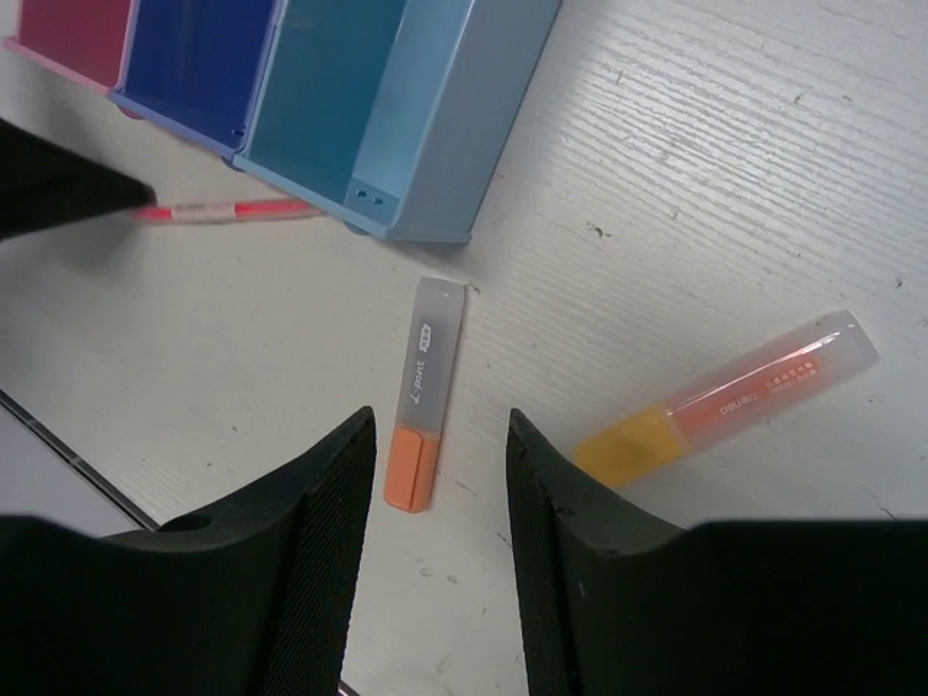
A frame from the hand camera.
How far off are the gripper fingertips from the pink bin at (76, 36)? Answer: 0.289m
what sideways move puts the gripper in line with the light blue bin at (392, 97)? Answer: 0.029m left
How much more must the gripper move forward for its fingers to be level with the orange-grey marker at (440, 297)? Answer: 0.106m
